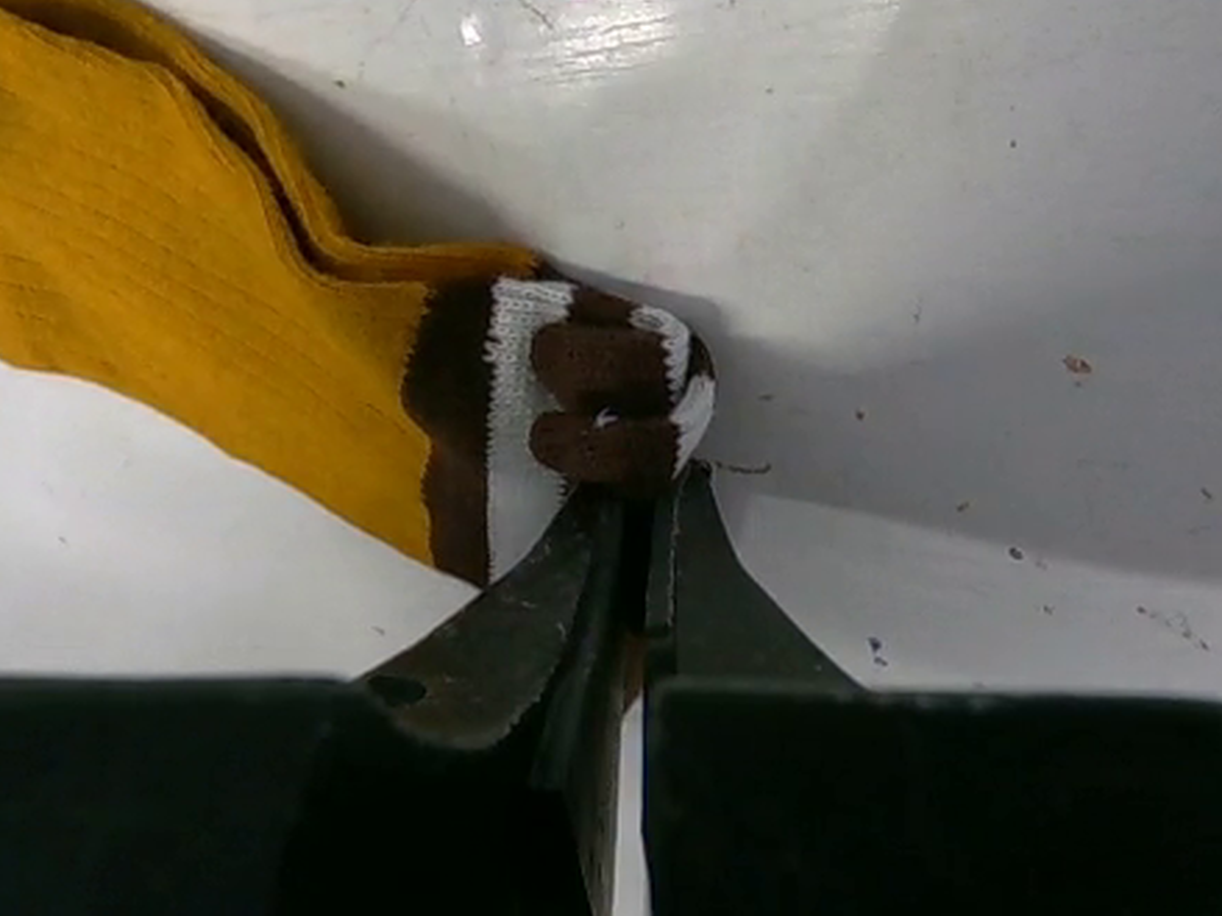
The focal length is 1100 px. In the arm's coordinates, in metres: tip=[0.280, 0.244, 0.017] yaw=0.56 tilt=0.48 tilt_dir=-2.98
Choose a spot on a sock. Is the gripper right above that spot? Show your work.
Sock: pixel (26, 176)
Going straight down, the gripper lands at: (676, 450)
Error right in the image ≈ -0.106 m
Error up in the image ≈ 0.025 m
Image right, in the arm's axes = (cos(yaw), sin(yaw)) = (cos(0.56), sin(0.56)) = (0.847, 0.531)
Image up, in the arm's axes = (-sin(yaw), cos(yaw)) = (-0.531, 0.847)
Move = error right * image right + error up * image up = -0.106 * (0.847, 0.531) + 0.025 * (-0.531, 0.847) = (-0.103, -0.035) m
New position = tip + move = (0.280, 0.244) + (-0.103, -0.035) = (0.177, 0.209) m
Length of the move = sqrt((-0.103)^2 + (-0.035)^2) = 0.109 m
Lined up (within 0.02 m)? 0.109 >= 0.02, so no
